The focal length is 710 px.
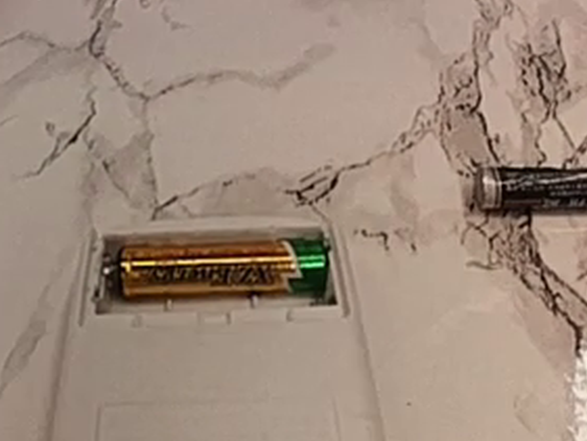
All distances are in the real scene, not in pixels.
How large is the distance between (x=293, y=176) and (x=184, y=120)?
0.04 meters

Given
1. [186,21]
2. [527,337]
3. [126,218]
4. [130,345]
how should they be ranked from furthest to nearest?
[186,21] → [126,218] → [527,337] → [130,345]

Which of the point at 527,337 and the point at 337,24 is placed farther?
the point at 337,24

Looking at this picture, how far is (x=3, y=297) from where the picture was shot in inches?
6.10

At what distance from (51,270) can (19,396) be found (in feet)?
0.11

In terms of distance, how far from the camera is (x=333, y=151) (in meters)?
0.18

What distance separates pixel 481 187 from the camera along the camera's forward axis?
16.1 cm

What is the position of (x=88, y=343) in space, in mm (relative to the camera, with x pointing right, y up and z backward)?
(-36, -22, -120)

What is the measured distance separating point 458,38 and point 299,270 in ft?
0.33

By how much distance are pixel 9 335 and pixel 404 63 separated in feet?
0.42

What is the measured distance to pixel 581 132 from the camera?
17.7 cm

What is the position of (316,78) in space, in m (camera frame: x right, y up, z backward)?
(0.007, 0.039, -0.194)

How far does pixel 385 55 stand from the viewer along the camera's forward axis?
19.9 centimetres

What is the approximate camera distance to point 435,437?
129mm

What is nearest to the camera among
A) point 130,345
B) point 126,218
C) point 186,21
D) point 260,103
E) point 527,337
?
point 130,345

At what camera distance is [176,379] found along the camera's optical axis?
114 millimetres

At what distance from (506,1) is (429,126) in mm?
67

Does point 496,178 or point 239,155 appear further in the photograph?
point 239,155

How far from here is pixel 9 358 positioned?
0.475ft

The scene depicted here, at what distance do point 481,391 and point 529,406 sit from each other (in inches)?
0.41

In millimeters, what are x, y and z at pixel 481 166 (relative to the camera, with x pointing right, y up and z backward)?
(47, 14, -171)

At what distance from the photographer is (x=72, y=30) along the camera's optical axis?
0.22m

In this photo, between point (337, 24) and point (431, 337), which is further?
point (337, 24)
